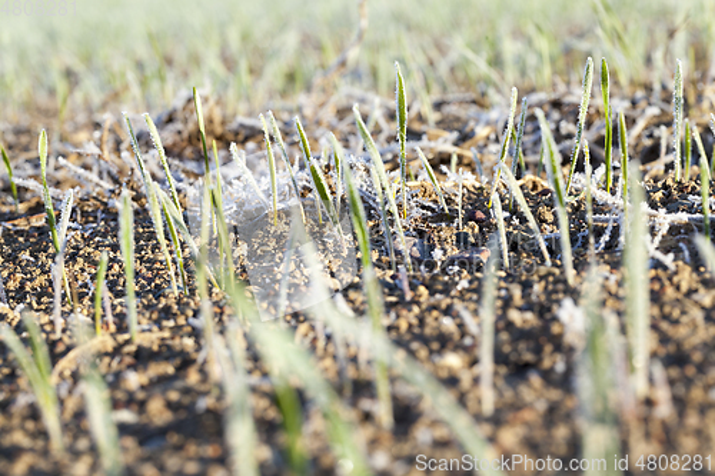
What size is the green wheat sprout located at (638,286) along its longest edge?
about 63 millimetres
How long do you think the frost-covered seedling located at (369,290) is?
about 76 millimetres
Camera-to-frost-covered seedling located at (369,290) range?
about 222 millimetres
